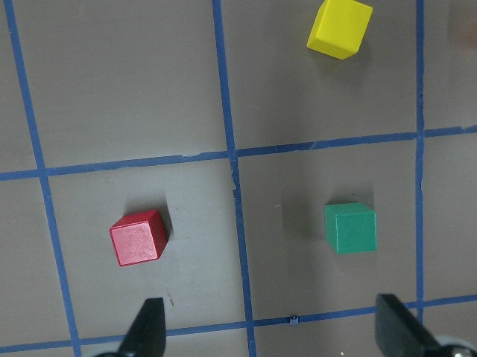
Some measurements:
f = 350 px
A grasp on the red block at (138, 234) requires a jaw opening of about 66 mm.
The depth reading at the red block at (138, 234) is 397 mm.
